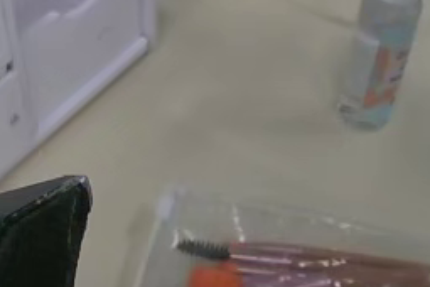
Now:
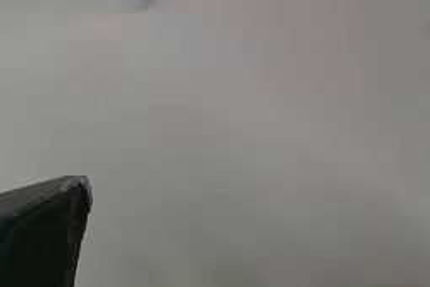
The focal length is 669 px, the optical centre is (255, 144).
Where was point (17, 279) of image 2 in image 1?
on the gripper
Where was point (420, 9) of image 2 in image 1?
out of view
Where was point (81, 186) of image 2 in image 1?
on the gripper
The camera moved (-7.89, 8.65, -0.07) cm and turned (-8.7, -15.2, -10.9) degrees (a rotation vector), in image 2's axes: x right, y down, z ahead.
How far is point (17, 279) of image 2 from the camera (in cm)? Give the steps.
Match in image 1: it moves with the camera, so can't triangulate
Depth ≈ 7.2 cm
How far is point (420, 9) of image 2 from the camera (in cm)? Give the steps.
Match in image 1: out of view, so can't triangulate
Depth ≈ 30.5 cm
